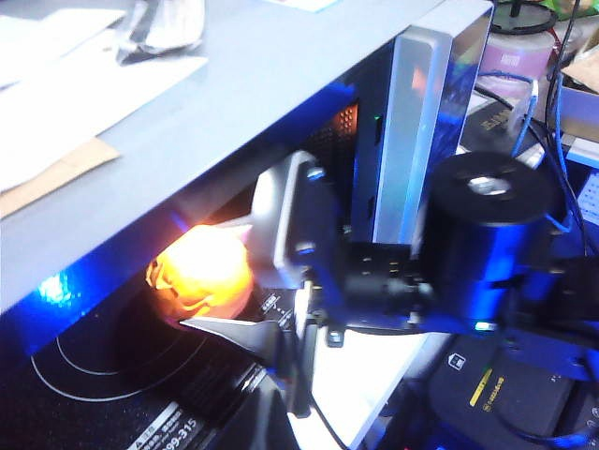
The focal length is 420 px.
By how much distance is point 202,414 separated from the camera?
12.79 inches

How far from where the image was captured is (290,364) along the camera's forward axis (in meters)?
0.25

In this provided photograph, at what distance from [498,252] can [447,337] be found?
49.7cm

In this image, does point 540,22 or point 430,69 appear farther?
point 540,22

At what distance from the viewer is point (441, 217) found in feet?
0.71

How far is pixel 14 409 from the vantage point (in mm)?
328

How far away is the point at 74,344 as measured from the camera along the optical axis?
0.37 metres

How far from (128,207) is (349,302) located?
150mm

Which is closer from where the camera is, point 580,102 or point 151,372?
point 151,372

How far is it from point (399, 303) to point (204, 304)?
0.13 meters

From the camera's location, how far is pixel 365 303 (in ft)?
0.86

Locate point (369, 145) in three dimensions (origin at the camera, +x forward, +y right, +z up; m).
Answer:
(0.324, 0.047, 0.061)

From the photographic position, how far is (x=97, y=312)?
0.39 meters

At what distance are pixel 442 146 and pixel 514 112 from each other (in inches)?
11.66

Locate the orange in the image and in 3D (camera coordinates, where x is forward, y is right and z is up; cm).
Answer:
(198, 272), at (29.1, -7.5, -3.2)

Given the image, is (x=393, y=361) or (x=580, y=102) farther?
(x=580, y=102)

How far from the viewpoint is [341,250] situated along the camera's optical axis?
0.840ft

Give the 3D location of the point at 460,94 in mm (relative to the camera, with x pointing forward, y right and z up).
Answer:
(335, 120, 103)
